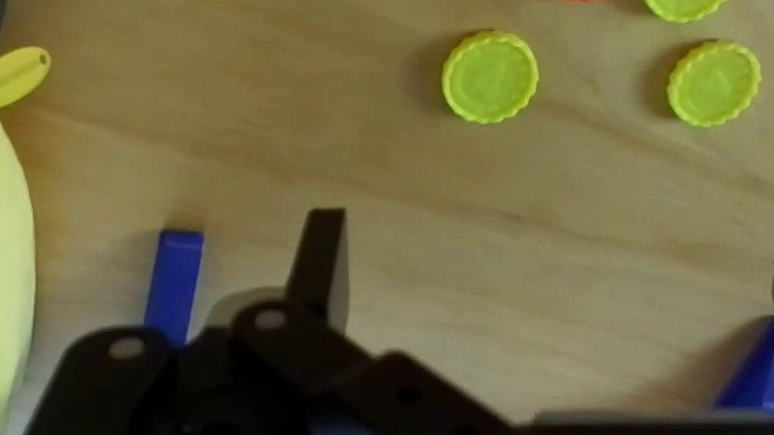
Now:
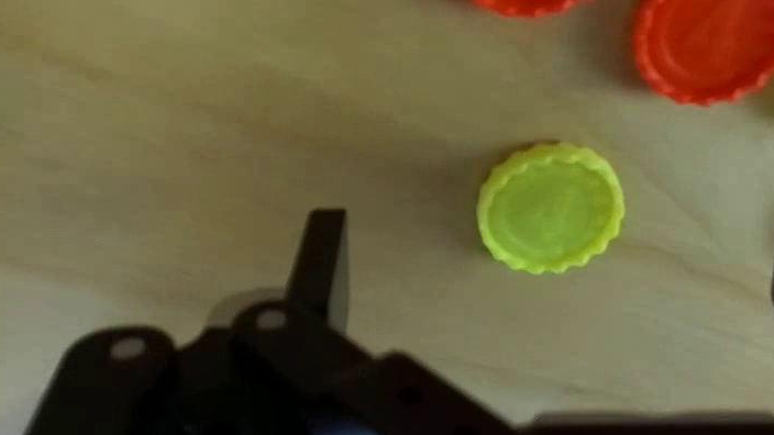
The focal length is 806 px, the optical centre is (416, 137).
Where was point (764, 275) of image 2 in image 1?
[635, 122]
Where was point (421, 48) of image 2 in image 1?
out of view
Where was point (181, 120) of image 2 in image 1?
[247, 21]
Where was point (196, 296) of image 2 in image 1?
[251, 152]
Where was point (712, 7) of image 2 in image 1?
out of view
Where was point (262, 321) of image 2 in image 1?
on the gripper
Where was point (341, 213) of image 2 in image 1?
on the gripper
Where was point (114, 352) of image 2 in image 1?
on the gripper
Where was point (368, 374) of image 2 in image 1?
on the gripper
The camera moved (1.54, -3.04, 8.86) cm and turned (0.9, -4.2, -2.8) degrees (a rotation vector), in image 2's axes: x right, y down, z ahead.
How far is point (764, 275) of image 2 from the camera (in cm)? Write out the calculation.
Match in image 1: (635, 122)
Lens distortion: small
Without the rotation = (635, 122) rotated by (-0.9, 4.2, 2.8) degrees = (700, 147)
Parallax in y = 147 − 275 = -128 px
Pixels from centre = 147 − 137 = 10 px
Depth = (focal length × move down − pixels from centre × move ahead) ÷ parallax = (806 × (-3.04) − 10 × 8.86) ÷ (-128) = (-2450.24 − 88.6) ÷ (-128) = -2538.84 ÷ (-128) = 19.8 cm
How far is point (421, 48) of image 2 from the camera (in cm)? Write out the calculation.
Match in image 1: out of view, so can't triangulate
Estimated depth ≈ 15.9 cm
